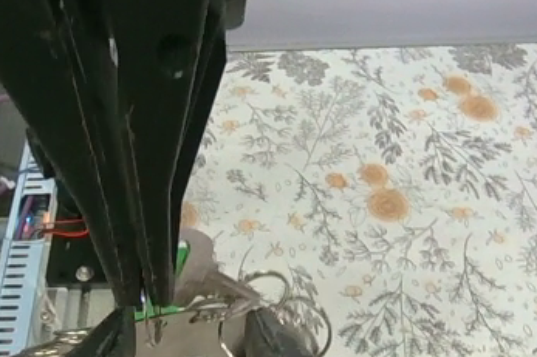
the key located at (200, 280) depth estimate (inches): 7
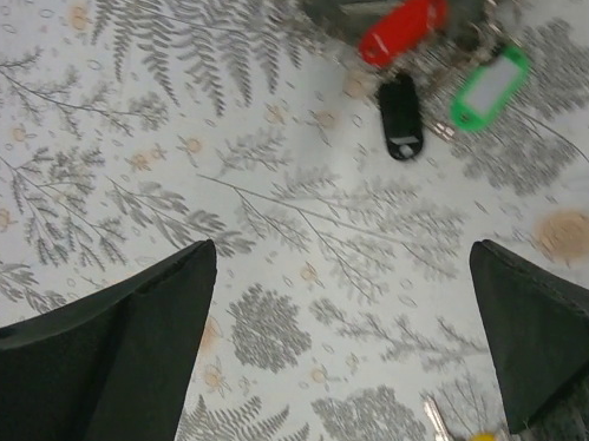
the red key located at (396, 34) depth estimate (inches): 9
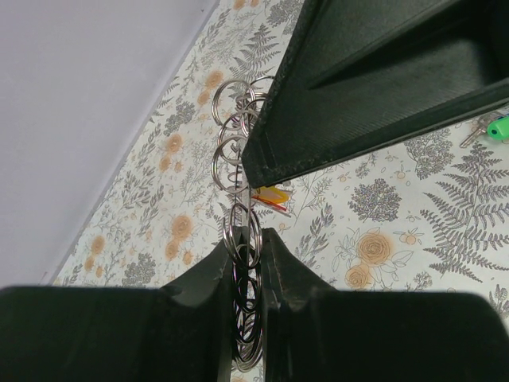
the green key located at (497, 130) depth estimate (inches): 13
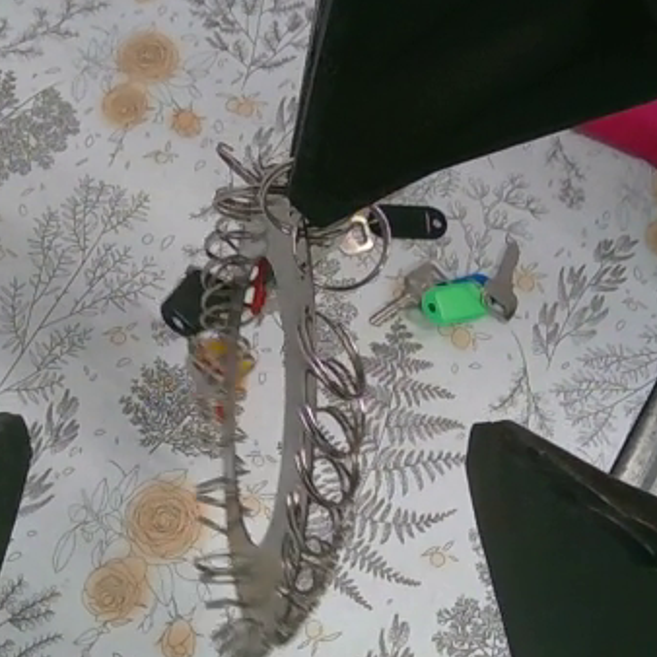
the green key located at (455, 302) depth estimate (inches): 17
